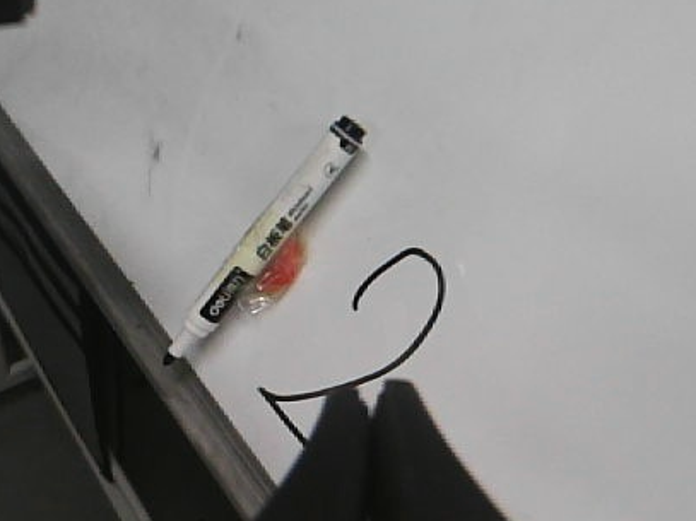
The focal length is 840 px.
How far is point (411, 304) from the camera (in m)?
0.34
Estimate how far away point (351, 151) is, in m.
0.35
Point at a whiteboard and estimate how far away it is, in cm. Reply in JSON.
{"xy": [621, 50], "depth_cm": 31.7}
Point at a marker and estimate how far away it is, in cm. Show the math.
Pixel: (341, 144)
Opposite edges: (165, 363), (356, 124)
Span in pixels = √((356 − 165)² + (363 − 124)²) = 306 px
Real span ≈ 13.7 cm
Distance from the camera = focal length × real span ÷ span in pixels = 840 × 13.7 ÷ 306 = 37.6 cm
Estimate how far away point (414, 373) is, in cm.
33.2
